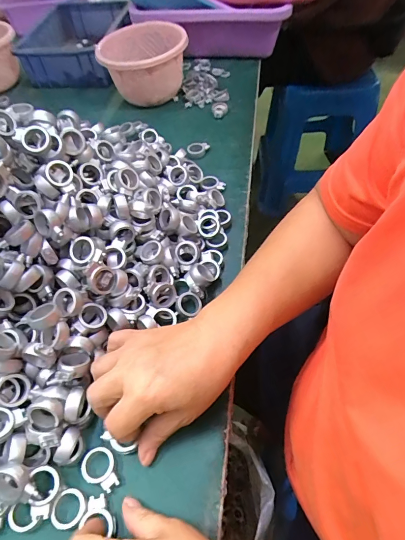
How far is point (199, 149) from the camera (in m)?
0.506
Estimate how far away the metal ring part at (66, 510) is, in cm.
26.6
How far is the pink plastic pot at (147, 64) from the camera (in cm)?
56.6
